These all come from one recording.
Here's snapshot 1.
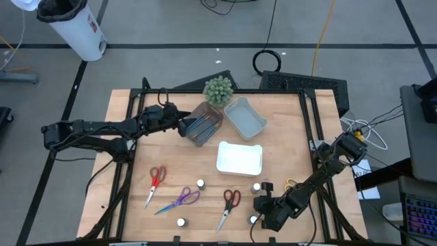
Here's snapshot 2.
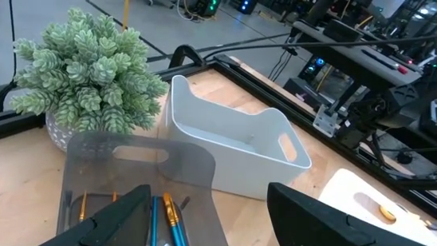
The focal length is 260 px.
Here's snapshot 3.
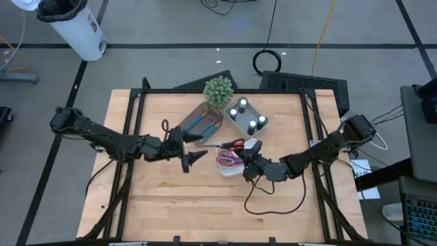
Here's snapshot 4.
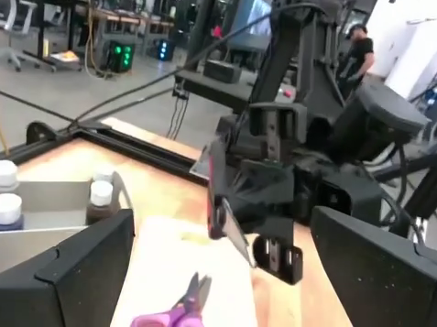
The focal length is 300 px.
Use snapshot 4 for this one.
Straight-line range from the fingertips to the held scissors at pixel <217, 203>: 14.7 cm.
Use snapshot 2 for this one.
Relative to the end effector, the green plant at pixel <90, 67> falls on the left.
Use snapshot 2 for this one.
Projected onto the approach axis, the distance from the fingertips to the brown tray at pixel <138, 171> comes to 15.4 cm.
